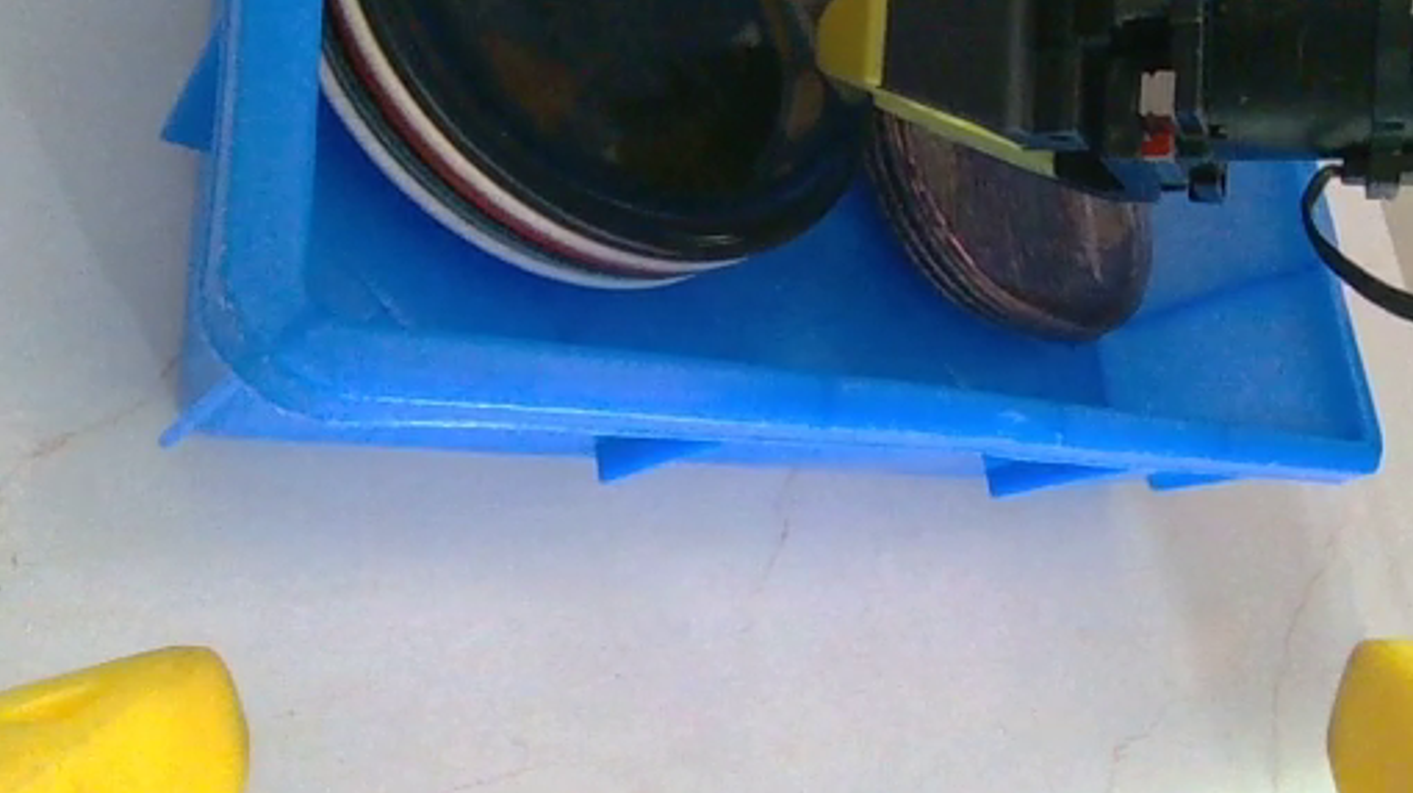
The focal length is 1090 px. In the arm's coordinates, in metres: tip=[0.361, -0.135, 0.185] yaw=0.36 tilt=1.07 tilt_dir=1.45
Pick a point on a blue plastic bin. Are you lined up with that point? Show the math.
Blue plastic bin: at (710, 375)
Going straight down, the gripper lands at: (233, 760)
Offset right in the picture ≈ 0.040 m
Offset up in the picture ≈ 0.060 m
Picture right, in the arm's axes = (cos(yaw), sin(yaw)) = (cos(0.36), sin(0.36)) = (0.936, 0.352)
Picture up, in the arm's axes = (-sin(yaw), cos(yaw)) = (-0.352, 0.936)
Move = offset right * picture right + offset up * picture up = 0.040 * (0.936, 0.352) + 0.060 * (-0.352, 0.936) = (0.016, 0.070) m
New position = tip + move = (0.361, -0.135) + (0.016, 0.070) = (0.377, -0.065) m
Length of the move = sqrt(0.016^2 + 0.070^2) = 0.072 m
Lined up (within 0.02 m)? 0.072 >= 0.02, so no
